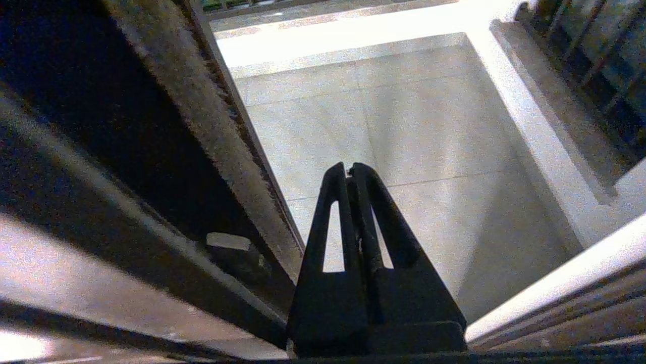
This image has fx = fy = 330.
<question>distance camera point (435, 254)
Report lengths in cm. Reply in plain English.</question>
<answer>Relative to the camera, point (435, 254) sits at a depth of 109.7 cm.</answer>
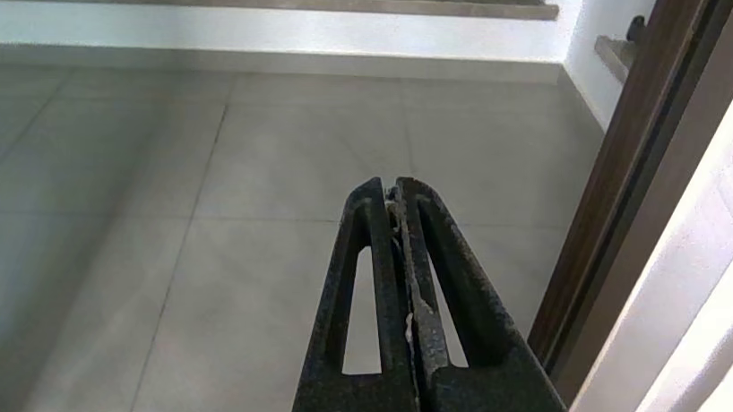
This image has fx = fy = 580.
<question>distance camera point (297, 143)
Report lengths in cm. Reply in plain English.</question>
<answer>Relative to the camera, point (297, 143) sits at a depth of 153.4 cm.</answer>
